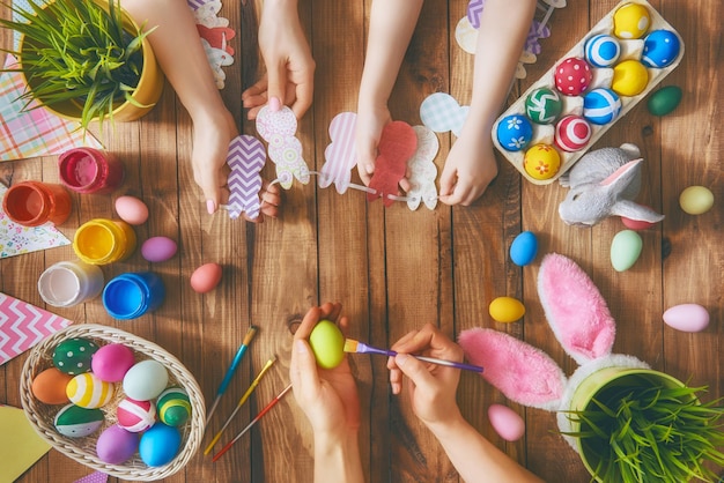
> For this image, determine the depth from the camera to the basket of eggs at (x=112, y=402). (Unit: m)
approximately 0.801 metres
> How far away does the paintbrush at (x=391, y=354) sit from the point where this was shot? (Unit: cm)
approximately 77.0 centimetres
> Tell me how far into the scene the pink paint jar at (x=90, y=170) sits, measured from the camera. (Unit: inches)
approximately 31.4 inches
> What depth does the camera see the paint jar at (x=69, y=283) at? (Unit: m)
approximately 0.793 metres
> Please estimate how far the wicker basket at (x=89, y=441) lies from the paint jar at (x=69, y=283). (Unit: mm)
approximately 181 millimetres
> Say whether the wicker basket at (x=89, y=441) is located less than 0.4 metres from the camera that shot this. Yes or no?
no
